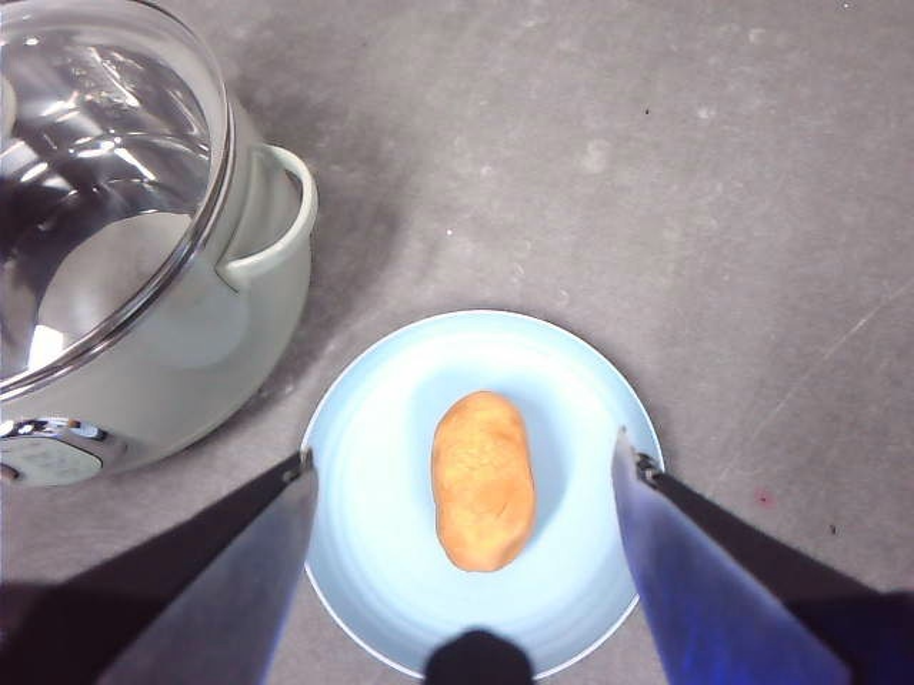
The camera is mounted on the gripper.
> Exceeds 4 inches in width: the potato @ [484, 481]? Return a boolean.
False
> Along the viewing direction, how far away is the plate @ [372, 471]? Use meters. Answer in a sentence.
Measured from the camera, the plate @ [372, 471] is 0.37 meters away.
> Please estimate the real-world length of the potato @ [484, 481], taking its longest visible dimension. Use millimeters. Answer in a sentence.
Lengthwise, the potato @ [484, 481] comes in at around 89 millimeters.
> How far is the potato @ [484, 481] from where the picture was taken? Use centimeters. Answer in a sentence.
The camera is separated from the potato @ [484, 481] by 31 centimeters.
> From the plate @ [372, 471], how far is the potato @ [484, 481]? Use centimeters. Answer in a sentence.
The potato @ [484, 481] lies at a distance from the plate @ [372, 471] of about 9 centimeters.
